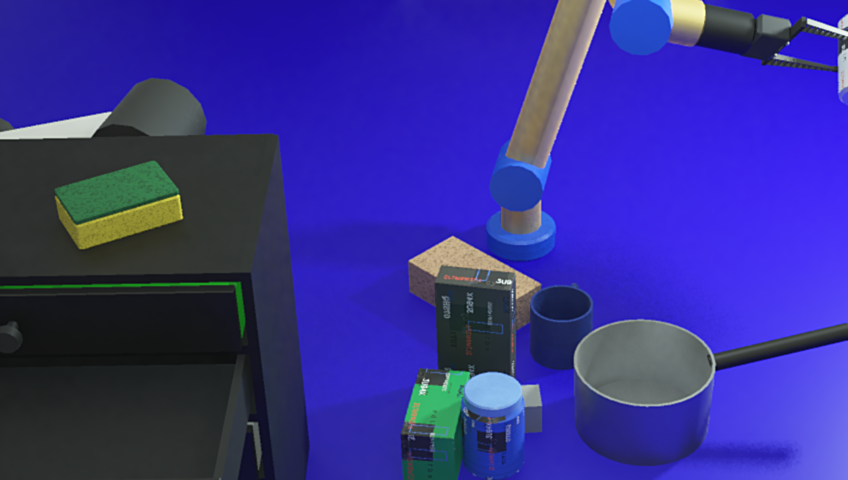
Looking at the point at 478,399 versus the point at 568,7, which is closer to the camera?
the point at 478,399

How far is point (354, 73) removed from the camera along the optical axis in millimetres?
2758

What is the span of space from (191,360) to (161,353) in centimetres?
10.5

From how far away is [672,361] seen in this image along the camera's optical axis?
197.8 centimetres

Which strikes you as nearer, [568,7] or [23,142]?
[23,142]

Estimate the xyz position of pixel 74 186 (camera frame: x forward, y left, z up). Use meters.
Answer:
(1.545, 0.345, 0.053)

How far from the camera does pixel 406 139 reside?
100.63 inches

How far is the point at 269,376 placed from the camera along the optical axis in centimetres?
158.3

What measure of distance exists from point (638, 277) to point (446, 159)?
435mm

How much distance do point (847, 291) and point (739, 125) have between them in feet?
1.56

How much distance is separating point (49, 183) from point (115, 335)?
213mm

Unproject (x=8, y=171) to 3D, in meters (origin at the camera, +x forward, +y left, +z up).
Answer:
(1.643, 0.437, 0.072)

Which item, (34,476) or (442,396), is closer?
(34,476)

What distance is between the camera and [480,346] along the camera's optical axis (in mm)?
1940

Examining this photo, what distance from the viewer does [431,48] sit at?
282.8 centimetres

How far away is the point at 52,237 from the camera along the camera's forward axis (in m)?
1.53

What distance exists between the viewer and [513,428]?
5.990 ft
